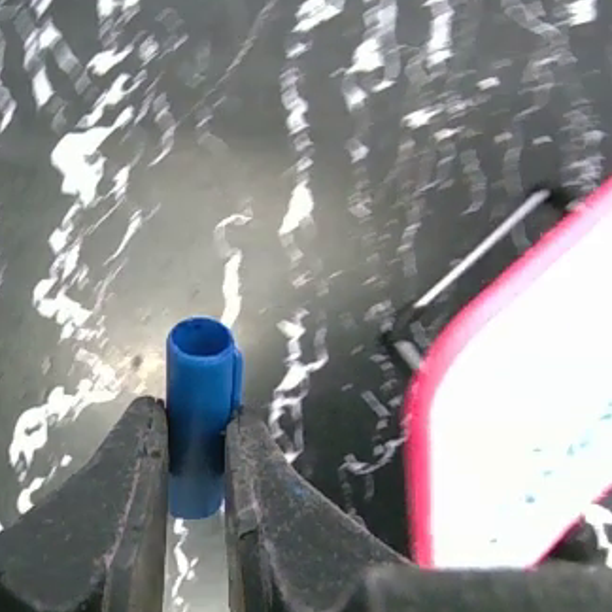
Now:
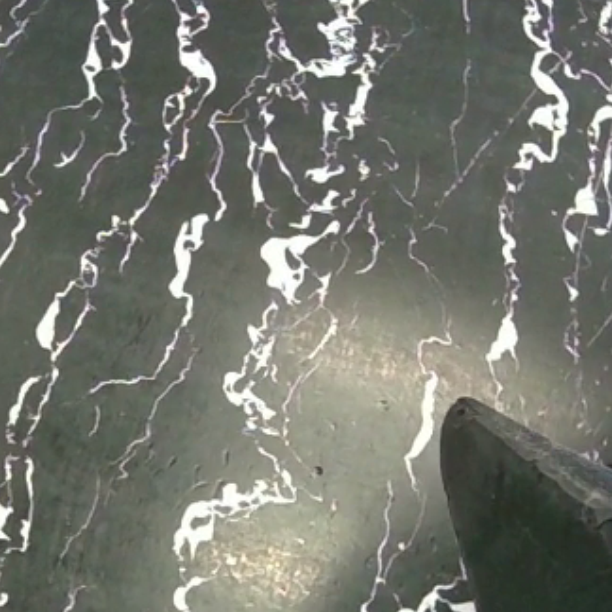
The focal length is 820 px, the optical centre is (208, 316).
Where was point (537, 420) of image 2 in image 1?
[329, 282]
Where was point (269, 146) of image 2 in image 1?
[50, 34]
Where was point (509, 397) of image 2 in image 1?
[306, 262]
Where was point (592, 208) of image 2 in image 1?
[375, 61]
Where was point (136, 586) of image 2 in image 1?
out of view
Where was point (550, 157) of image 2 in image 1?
[337, 10]
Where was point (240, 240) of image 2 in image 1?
[32, 145]
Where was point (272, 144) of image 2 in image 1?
[55, 30]
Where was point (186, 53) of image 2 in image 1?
out of view
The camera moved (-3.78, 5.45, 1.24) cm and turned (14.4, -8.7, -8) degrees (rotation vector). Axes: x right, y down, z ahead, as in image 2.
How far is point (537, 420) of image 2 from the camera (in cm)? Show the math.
Same point in image 1: (329, 282)
Lens distortion: small
With the camera's turn undone = (329, 282) rotated by (-14.4, 8.7, 8) degrees = (454, 521)
Disparity in y = 521 - 420 = 101 px
Pixels from centre = 521 - 316 = 205 px
Depth = (focal length · move down - pixels from centre · move ahead) / disparity = (820 · 5.45 - 205 · 1.24) / 101 = (4469 - 254.2) / 101 = 4214.8 / 101 = 41.7 cm
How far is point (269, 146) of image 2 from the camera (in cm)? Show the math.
Same point in image 1: (50, 34)
Lens distortion: small
With the camera's turn undone = (50, 34) rotated by (-14.4, 8.7, 8) degrees = (206, 243)
Disparity in y = 243 - 146 = 97 px
Pixels from centre = 243 - 316 = -73 px
Depth = (focal length · move down - pixels from centre · move ahead) / disparity = (820 · 5.45 - (-73) · 1.24) / 97 = (4469 - (-90.52)) / 97 = 4559.52 / 97 = 47.0 cm
